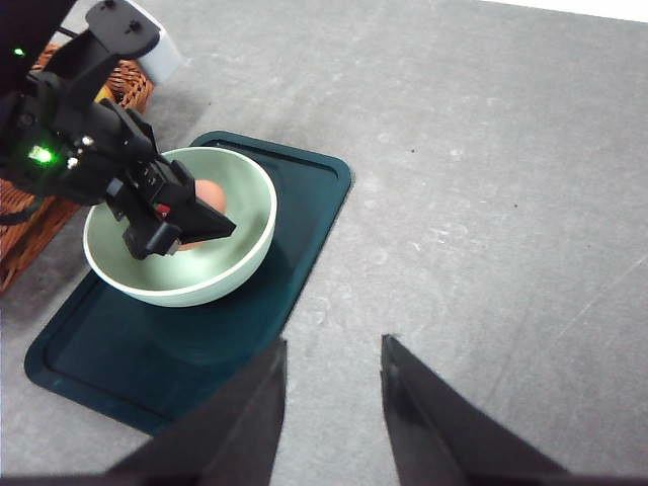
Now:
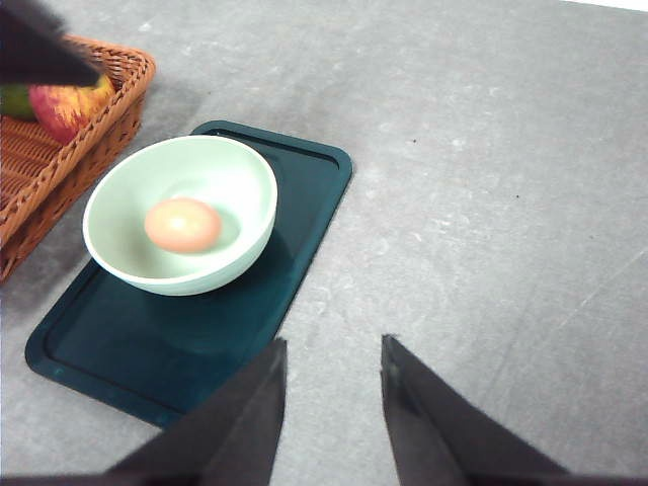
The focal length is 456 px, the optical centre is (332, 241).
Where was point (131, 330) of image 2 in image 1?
[130, 341]
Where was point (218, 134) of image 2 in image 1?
[218, 144]
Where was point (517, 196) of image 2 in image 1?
[516, 206]
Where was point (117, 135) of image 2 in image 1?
hidden
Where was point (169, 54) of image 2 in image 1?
[170, 65]
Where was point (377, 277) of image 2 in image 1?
[376, 287]
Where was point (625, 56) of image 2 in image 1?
[621, 65]
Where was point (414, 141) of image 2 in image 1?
[412, 151]
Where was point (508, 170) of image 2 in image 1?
[506, 180]
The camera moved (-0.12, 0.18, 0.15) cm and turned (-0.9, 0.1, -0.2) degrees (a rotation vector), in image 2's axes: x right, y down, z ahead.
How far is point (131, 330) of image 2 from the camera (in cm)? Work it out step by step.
Match in image 1: (130, 341)
Lens distortion: small
With the camera's turn undone = (130, 341) rotated by (0.9, -0.1, 0.2) degrees = (129, 333)
Parallax in y = 333 - 330 = 3 px, too small to triangulate
Depth by eye ≈ 33.4 cm
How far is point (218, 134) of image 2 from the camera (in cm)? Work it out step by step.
Match in image 1: (218, 144)
Lens distortion: small
With the camera's turn undone = (218, 144) rotated by (0.9, -0.1, 0.2) degrees = (217, 136)
Parallax in y = 136 - 134 = 2 px, too small to triangulate
Depth by eye ≈ 45.2 cm
